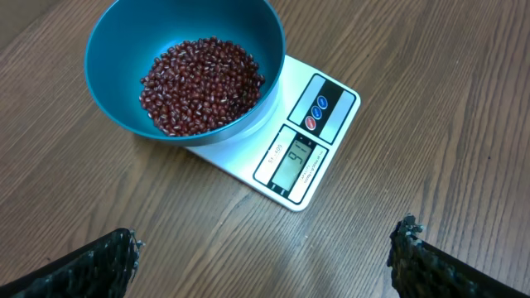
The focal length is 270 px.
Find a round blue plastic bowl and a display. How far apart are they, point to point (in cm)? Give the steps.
Round blue plastic bowl: at (142, 26), depth ≈ 26.5 cm
Display: at (293, 162), depth ≈ 27.7 cm
Gap in the image plane ≈ 20.3 cm
Depth gap = 27.7 − 26.5 = 1.2 cm
Straight-line distance = √(gap in the image plane² + depth gap²) = √(20.3² + 1.2²) = 20.3 cm
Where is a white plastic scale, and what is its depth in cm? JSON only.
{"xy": [277, 156], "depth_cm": 27.7}
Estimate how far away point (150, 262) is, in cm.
26.6
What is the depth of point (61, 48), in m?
0.35
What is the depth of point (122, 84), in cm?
25.5
